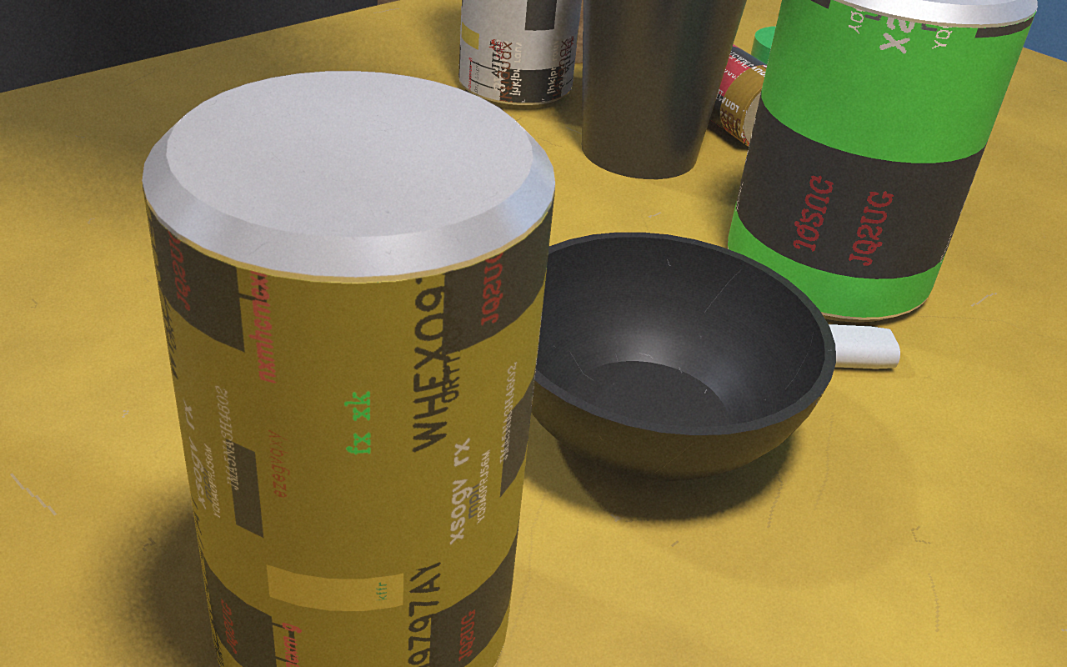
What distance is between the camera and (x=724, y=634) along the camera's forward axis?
0.248 metres

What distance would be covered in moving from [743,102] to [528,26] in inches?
3.82

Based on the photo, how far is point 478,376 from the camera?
16.7cm

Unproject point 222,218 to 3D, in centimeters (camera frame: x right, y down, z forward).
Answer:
(-4.4, -1.6, 14.9)

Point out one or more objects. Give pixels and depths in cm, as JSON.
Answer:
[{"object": "bowl", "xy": [673, 355], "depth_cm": 32.4}]

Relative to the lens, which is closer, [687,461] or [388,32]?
[687,461]

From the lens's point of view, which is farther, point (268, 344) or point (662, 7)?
point (662, 7)

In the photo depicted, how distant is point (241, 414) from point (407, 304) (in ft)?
0.116

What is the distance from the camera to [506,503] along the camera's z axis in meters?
0.197

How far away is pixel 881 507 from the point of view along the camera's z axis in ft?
0.941

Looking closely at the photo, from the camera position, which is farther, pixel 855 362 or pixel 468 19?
pixel 468 19

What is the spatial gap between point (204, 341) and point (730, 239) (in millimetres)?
252

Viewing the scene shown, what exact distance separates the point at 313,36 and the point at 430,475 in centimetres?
40.0

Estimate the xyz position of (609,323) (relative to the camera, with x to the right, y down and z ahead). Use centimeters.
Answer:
(2.4, -0.3, 32.4)

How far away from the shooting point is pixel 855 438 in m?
0.309

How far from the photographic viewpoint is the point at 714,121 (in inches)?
18.39

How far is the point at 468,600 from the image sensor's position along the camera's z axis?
7.93 inches

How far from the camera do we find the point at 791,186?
13.27 inches
